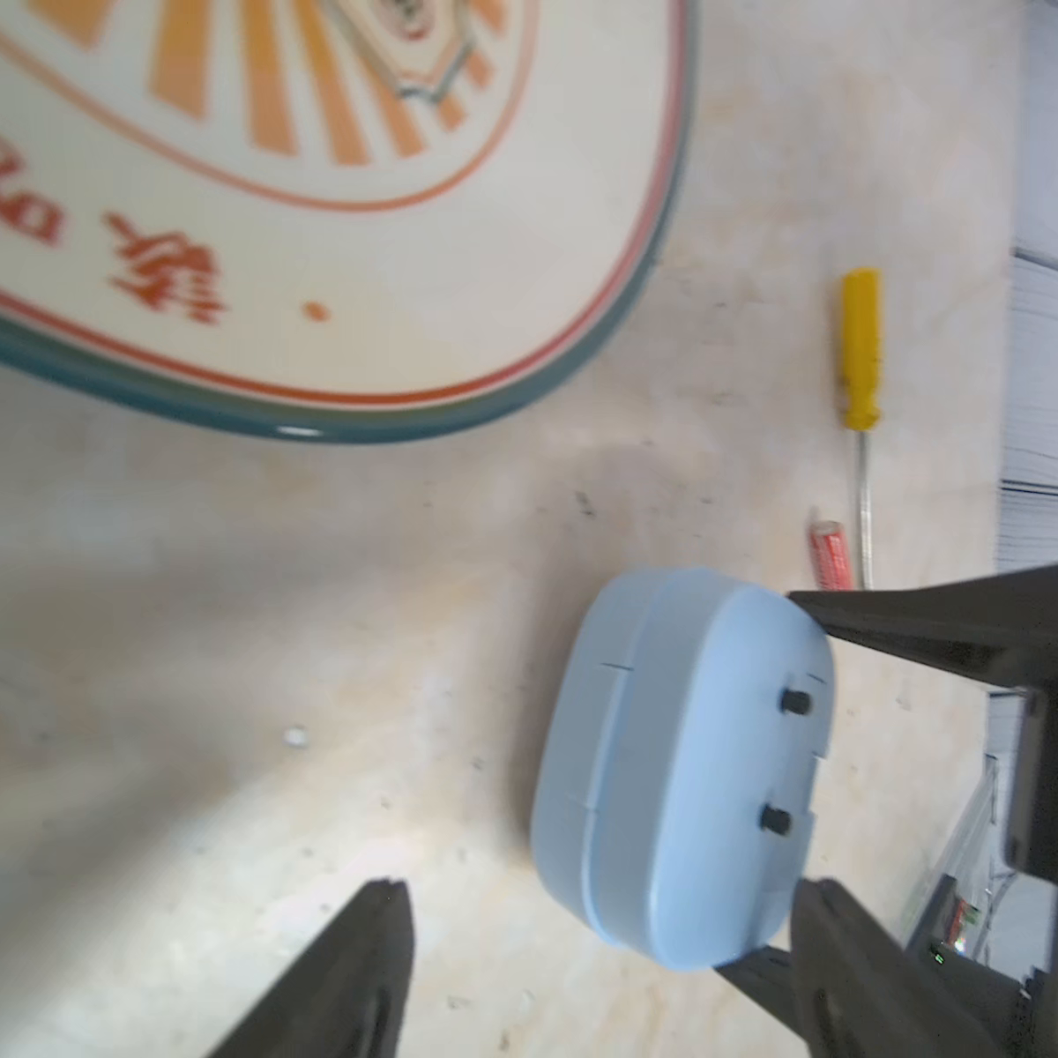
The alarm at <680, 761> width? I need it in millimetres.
~69 millimetres
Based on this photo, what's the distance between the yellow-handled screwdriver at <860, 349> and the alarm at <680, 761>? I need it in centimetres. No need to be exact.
~22 centimetres
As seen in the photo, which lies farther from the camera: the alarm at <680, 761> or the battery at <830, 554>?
the battery
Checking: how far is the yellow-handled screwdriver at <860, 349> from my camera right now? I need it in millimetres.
~270 millimetres
